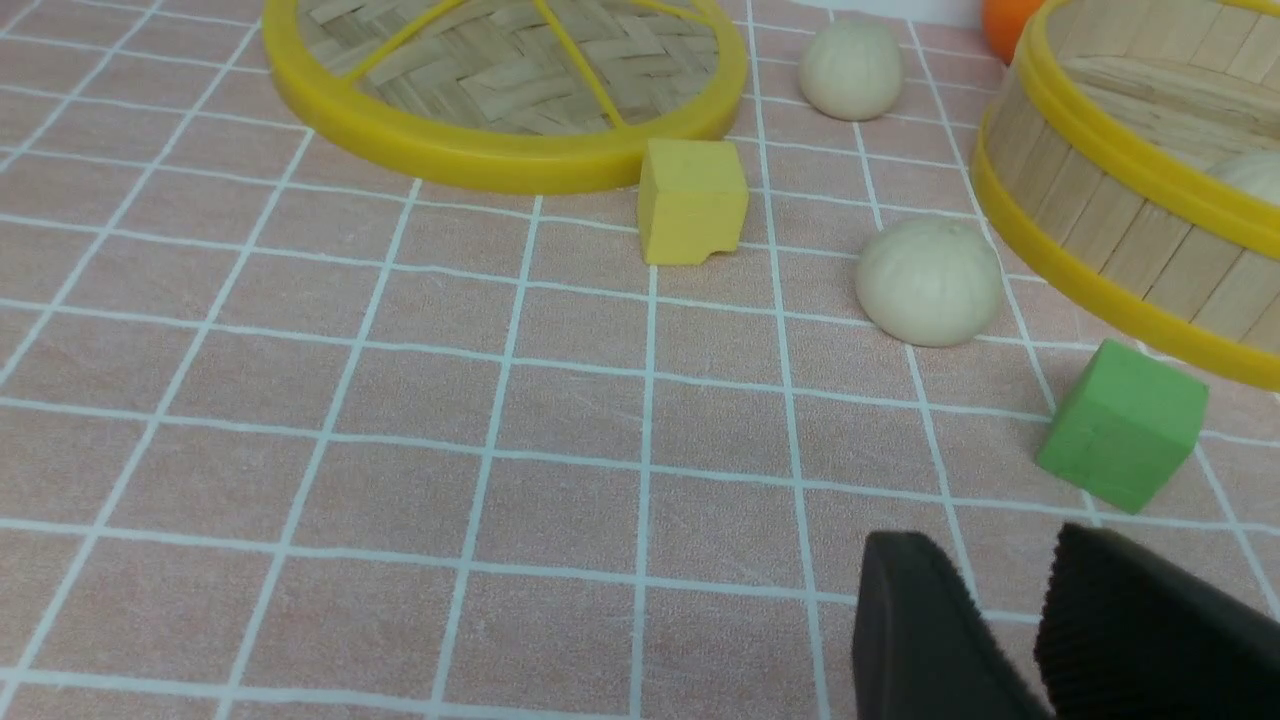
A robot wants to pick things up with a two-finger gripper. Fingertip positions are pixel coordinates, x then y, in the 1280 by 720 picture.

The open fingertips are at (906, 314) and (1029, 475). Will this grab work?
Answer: No

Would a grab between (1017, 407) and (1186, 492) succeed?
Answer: Yes

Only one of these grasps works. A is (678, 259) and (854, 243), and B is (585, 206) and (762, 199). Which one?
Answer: B

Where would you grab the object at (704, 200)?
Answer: [[612, 220], [754, 224]]

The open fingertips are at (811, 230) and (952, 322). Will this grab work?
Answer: No

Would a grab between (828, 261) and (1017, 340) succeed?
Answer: Yes

